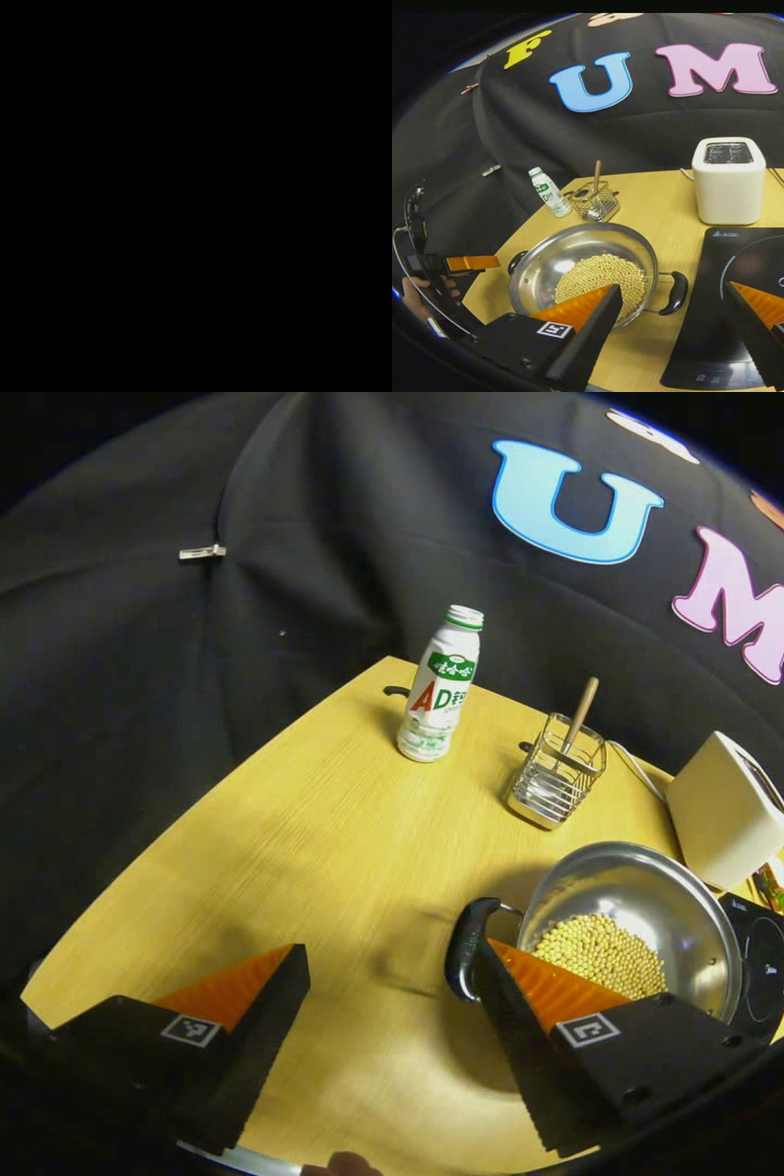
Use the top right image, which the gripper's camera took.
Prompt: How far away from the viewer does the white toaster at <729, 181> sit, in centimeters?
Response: 23.1

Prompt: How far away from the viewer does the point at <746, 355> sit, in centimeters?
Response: 6.8

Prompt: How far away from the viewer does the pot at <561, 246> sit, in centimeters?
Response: 38.0

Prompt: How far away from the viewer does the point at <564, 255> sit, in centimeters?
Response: 37.3

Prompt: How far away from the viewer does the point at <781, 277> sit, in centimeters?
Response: 11.7

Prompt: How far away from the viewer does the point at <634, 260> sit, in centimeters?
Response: 29.1

